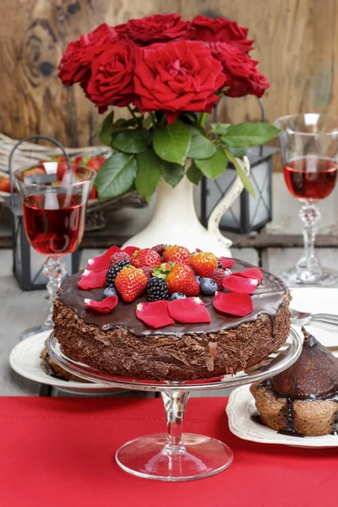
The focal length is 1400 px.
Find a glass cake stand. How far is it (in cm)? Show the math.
Pixel: (174, 397)
Endpoints: (116, 453), (296, 359)
Span in the image = sqrt((296 - 116)^2 + (453 - 359)^2) = 203 px
Physical span: about 21.8 cm
Depth = focal length * physical span / span in the image = 1400 * 21.8 / 203 = 150.3 cm
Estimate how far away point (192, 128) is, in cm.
192.6
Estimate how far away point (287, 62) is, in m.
2.644
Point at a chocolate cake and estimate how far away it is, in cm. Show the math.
Pixel: (173, 340)
Endpoints: (55, 335), (288, 333)
Span in the image = sqrt((288 - 55)^2 + (335 - 333)^2) = 233 px
Physical span: about 23.9 cm
Depth = focal length * physical span / span in the image = 1400 * 23.9 / 233 = 143.6 cm
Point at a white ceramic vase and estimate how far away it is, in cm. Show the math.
Pixel: (186, 218)
Endpoints: (123, 245), (242, 189)
Span in the image = sqrt((242 - 123)^2 + (245 - 189)^2) = 132 px
Physical span: about 18.2 cm
Depth = focal length * physical span / span in the image = 1400 * 18.2 / 132 = 193.0 cm
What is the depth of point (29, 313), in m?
1.919
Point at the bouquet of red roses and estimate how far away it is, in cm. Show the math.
Pixel: (166, 98)
Endpoints: (65, 52), (266, 140)
Span in the image = sqrt((266 - 65)^2 + (140 - 52)^2) = 219 px
Physical span: about 29.6 cm
Depth = focal length * physical span / span in the image = 1400 * 29.6 / 219 = 189.2 cm
